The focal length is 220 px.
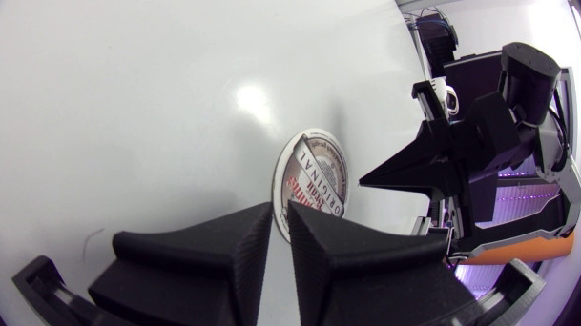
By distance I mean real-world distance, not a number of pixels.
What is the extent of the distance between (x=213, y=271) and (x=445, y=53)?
59.12 inches

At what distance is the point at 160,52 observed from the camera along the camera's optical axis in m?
0.091

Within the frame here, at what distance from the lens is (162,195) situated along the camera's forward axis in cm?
9.5

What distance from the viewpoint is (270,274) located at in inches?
5.65

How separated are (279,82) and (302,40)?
0.193 feet

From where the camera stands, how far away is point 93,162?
6.9 cm

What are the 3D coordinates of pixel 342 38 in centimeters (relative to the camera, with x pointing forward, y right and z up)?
(22.9, 6.7, 15.1)

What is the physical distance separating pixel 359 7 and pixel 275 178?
0.335 m

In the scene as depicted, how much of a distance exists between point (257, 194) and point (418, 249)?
10.3cm

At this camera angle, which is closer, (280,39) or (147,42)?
(147,42)

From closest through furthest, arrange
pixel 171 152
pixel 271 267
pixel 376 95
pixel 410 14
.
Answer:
pixel 171 152 → pixel 271 267 → pixel 376 95 → pixel 410 14

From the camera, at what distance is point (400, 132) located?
14.43 inches

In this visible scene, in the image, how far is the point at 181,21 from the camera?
0.097 meters

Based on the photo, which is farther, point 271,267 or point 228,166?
point 271,267

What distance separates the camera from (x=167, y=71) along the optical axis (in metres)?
0.095

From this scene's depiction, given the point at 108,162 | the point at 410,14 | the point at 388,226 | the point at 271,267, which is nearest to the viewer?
the point at 108,162

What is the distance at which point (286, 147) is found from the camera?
156 mm

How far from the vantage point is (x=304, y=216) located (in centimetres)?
10.4

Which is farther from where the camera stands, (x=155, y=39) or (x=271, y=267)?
(x=271, y=267)

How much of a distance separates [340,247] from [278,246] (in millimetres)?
96

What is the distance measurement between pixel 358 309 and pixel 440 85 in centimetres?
116.6

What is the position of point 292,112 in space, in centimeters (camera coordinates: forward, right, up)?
(16.1, 0.2, 3.8)

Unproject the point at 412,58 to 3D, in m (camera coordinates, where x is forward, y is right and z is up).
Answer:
(0.589, 0.422, 0.343)
